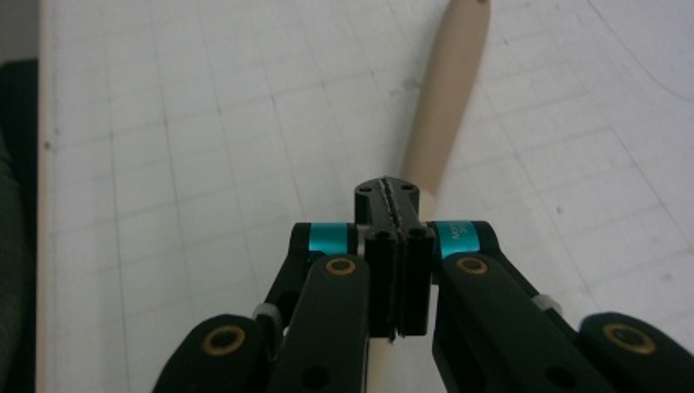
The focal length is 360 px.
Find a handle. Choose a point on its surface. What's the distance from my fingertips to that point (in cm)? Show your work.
Where the fingertips would meet: at (375, 216), depth: about 11.2 cm
Handle: at (447, 90), depth: about 15.7 cm
Forward = object depth - fingertip depth = 15.7 - 11.2 = 4.5 cm
Right of the fingertips: about 3.6 cm
Down from the fingertips: about -5.3 cm
Total distance = sqrt(forward^2 + right^2 + down^2) = sqrt(4.5^2 + 3.6^2 + (-5.3)^2) = 7.8 cm
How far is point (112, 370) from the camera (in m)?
0.12
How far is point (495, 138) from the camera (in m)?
0.15
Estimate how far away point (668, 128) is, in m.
0.16
